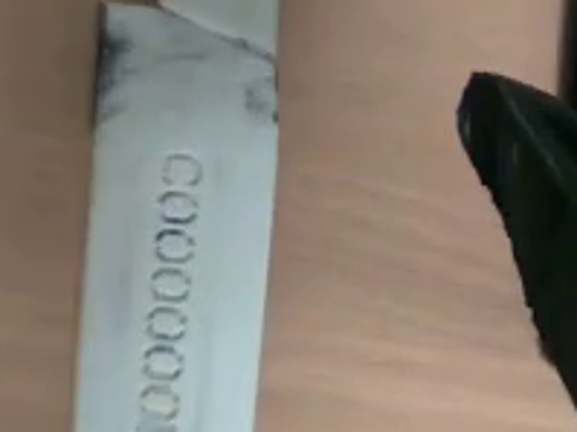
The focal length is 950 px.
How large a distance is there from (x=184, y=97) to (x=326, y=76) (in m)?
0.045

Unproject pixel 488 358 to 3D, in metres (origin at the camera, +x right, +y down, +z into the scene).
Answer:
(0.049, 0.036, 0.272)

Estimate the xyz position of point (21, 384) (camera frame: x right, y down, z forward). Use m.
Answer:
(-0.068, 0.044, 0.240)

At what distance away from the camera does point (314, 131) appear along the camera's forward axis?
0.869 ft

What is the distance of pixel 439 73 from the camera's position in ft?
0.902

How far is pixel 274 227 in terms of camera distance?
0.853ft

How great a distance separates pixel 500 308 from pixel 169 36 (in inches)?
4.46

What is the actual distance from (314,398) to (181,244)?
0.055 m

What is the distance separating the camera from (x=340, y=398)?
26.1 centimetres

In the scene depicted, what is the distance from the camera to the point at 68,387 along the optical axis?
9.56 inches

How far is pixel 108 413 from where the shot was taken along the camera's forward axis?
234 millimetres

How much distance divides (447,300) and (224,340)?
0.210 feet

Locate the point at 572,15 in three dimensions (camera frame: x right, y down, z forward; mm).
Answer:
(76, -56, 284)

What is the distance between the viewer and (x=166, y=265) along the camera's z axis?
23.8cm

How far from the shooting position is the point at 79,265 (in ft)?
0.808

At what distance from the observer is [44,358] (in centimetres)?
24.2

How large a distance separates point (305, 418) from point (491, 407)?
0.049 meters

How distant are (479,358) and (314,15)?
10.0cm
